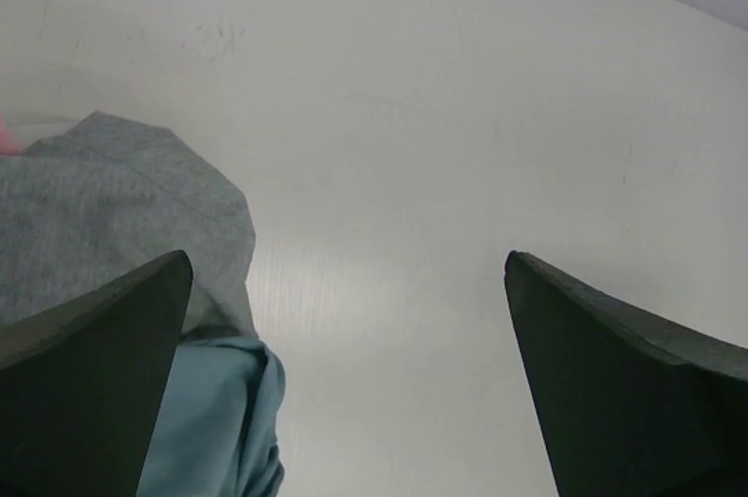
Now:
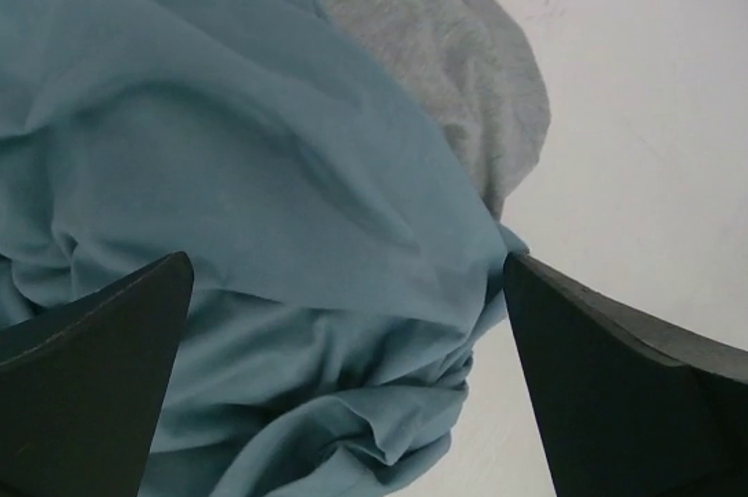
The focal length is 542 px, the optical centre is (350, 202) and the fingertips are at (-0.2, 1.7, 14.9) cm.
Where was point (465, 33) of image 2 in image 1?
[98, 192]
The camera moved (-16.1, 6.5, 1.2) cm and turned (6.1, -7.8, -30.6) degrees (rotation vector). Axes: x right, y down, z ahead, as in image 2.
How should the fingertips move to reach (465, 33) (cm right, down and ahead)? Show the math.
Match in image 1: (98, 192)
Lens distortion: small
With the camera's turn undone = (98, 192) rotated by (-6.1, 7.8, 30.6) degrees = (204, 145)
Shift in x = 204 - 465 = -261 px
Pixels from centre = 204 - 350 = -146 px
Depth = (focal length * move right - pixels from centre * move ahead) / shift = (542 * (-16.1) - (-146) * 1.2) / (-261) = (-8726.2 - (-175.2)) / (-261) = -8551 / (-261) = 32.8 cm
Right of the camera = (x - centre x) * depth / focal length = (465 - 350) * 32.8 / 542 = 7.0 cm
Down from the camera = (y - centre y) * depth / focal length = (33 - 202) * 32.8 / 542 = -10.2 cm
Offset = (right, down, depth) - fingertips = (7.0, -10.2, 32.8) - (-0.2, 1.7, 14.9) = (7.2, -11.9, 17.9) cm
Between the fingers? no
